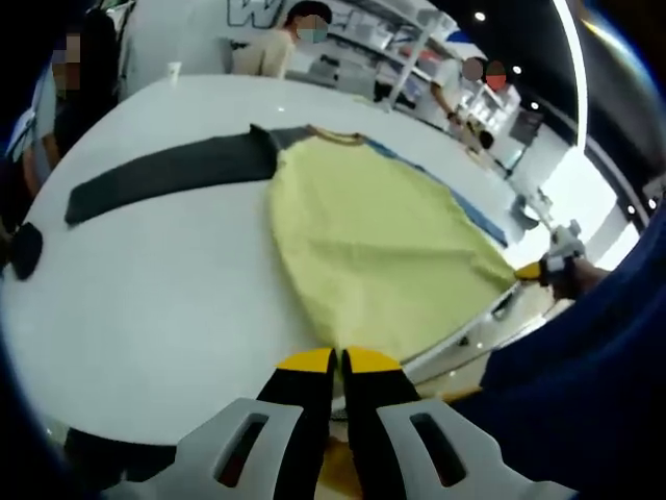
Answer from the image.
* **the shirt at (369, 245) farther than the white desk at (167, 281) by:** 0.089 metres
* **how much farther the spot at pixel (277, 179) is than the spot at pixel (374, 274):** 0.035 metres
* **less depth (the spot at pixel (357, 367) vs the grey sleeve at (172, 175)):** the spot at pixel (357, 367)
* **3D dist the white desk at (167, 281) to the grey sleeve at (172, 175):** 0.148 metres
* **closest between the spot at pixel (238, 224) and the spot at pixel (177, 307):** the spot at pixel (177, 307)
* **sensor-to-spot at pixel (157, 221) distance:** 0.163 metres
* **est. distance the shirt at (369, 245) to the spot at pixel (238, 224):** 0.134 metres
